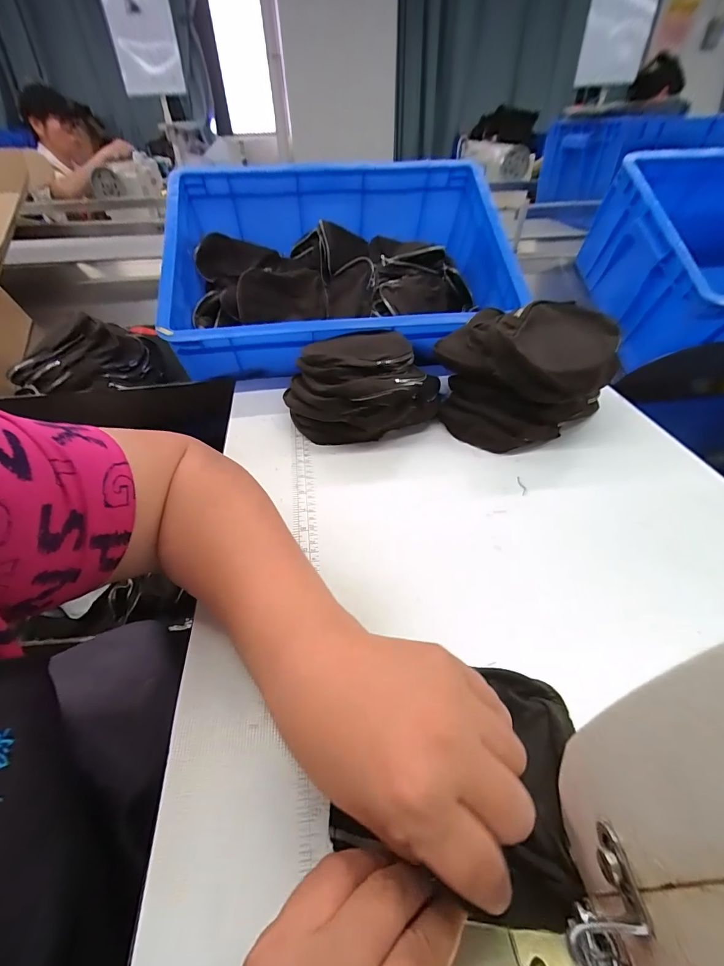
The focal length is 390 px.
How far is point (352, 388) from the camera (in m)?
0.458
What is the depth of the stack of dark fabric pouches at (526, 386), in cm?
49.0
